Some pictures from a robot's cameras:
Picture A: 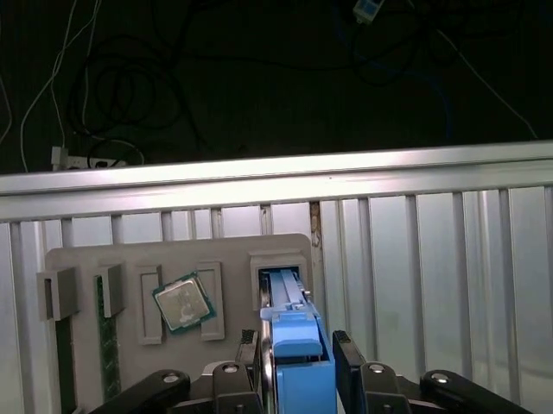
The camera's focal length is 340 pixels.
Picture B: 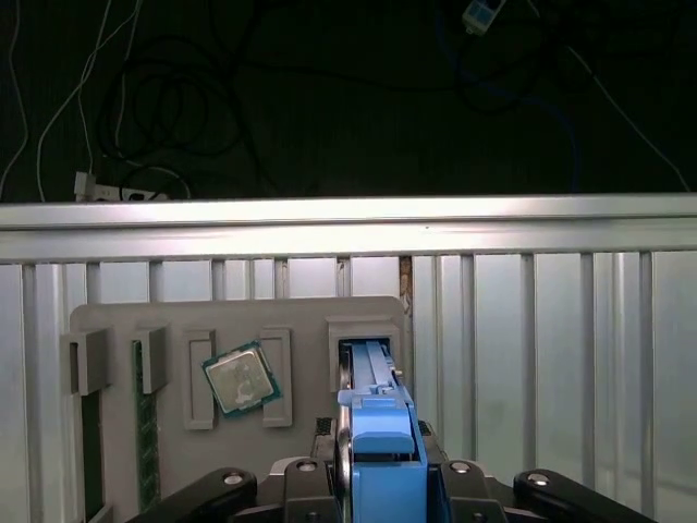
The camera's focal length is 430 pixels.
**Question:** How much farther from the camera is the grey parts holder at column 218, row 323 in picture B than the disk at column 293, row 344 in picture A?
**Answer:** 14.4 cm

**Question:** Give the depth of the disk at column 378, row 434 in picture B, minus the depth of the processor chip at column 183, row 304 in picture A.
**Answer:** -13.5 cm

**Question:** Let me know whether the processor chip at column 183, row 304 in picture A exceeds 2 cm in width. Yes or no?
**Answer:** yes

